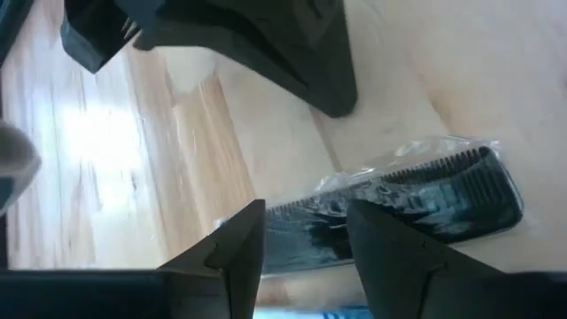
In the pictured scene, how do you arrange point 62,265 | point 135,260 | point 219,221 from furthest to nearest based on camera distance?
1. point 62,265
2. point 135,260
3. point 219,221

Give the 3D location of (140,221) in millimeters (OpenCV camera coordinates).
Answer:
(-103, 42, 202)

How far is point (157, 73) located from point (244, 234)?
0.574 ft

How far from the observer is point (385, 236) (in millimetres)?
75

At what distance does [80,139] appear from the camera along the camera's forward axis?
271mm

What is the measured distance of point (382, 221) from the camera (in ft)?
0.276

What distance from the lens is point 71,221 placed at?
268 mm

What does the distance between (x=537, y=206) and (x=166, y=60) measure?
213 mm

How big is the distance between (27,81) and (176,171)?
1.174 feet

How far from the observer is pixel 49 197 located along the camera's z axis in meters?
0.303

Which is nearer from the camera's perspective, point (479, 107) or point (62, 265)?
point (479, 107)

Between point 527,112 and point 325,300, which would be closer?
point 527,112

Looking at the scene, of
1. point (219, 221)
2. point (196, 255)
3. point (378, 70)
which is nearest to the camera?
point (196, 255)

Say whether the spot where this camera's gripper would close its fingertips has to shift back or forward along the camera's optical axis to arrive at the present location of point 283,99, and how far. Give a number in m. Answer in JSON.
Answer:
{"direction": "forward", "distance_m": 0.031}

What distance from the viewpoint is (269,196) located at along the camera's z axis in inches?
5.53

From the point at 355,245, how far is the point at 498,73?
0.073 meters

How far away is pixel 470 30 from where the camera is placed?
9.8 centimetres

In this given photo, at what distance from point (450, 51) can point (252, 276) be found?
100 mm

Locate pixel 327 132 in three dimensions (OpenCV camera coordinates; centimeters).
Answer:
(1.8, -1.3, 12.6)

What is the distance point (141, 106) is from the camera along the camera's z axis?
213 mm

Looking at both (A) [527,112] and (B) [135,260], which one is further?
(B) [135,260]

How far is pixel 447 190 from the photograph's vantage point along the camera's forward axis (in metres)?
0.096

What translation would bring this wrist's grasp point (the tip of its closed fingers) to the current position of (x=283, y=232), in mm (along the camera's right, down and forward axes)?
(-11, 13, 23)

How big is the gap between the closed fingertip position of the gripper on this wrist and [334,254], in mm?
23

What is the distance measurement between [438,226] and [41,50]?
0.470 m

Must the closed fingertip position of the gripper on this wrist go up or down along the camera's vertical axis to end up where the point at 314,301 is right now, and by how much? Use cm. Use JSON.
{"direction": "down", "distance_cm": 4.1}

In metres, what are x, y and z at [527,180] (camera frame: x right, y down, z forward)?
(0.074, 0.005, 0.087)
